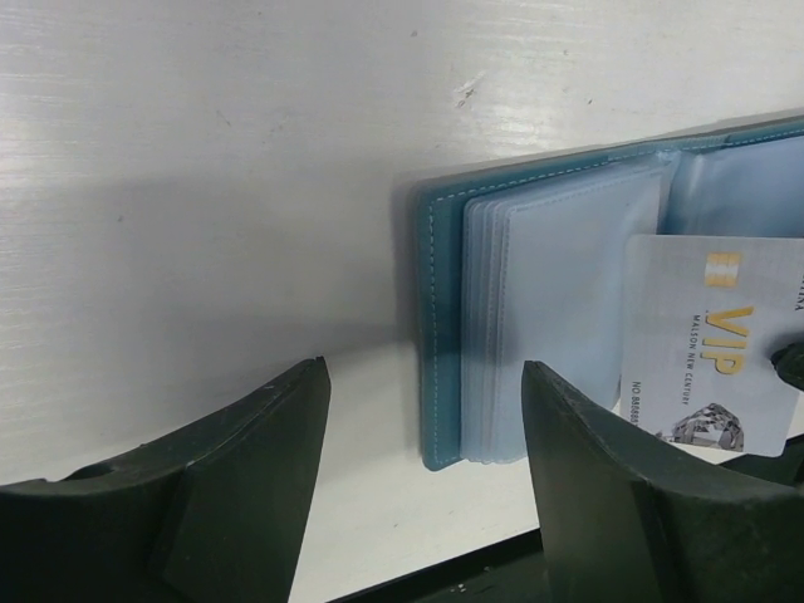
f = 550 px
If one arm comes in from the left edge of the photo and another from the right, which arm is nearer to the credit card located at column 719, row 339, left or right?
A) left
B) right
B) right

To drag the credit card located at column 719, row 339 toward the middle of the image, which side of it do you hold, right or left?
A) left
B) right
A) left

